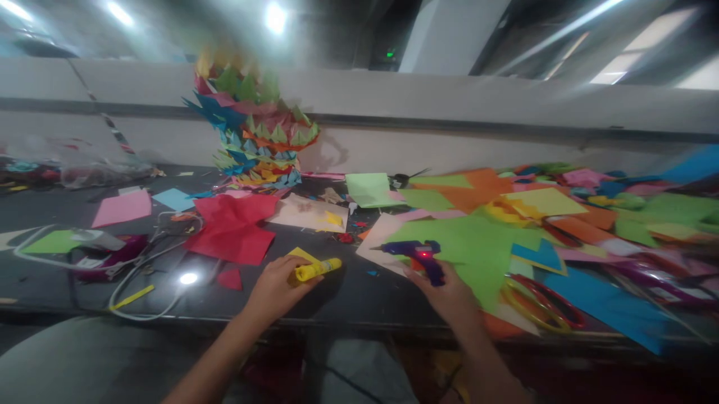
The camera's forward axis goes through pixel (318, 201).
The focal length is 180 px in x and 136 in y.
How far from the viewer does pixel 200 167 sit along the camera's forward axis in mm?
723

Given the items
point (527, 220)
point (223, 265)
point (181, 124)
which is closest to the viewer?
point (223, 265)

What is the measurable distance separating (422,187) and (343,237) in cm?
43.2

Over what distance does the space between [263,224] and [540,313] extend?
1.789 ft

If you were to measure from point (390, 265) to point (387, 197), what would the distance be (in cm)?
30.1

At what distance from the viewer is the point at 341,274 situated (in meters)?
0.331

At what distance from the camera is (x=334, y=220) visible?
1.520 ft

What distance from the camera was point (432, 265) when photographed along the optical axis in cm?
30.8

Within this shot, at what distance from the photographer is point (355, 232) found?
1.410ft

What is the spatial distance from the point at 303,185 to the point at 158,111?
23.40 inches

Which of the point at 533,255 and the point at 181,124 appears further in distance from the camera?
the point at 181,124

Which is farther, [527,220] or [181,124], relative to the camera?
[181,124]

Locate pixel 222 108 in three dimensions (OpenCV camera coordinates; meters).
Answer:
(-0.177, -0.227, 0.325)

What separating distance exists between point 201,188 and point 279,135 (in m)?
0.388

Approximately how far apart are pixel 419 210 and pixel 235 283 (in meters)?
0.509

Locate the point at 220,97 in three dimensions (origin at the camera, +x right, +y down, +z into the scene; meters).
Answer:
(-0.173, -0.243, 0.312)

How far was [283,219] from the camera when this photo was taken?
0.455 meters

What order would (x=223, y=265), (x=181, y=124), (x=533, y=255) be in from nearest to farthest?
(x=223, y=265), (x=533, y=255), (x=181, y=124)

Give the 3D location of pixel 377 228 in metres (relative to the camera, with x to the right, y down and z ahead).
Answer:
(0.147, 0.089, 0.446)

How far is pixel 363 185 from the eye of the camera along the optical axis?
1.925ft

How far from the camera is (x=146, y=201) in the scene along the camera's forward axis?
0.491 meters

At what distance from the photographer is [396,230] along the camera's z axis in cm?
43.9
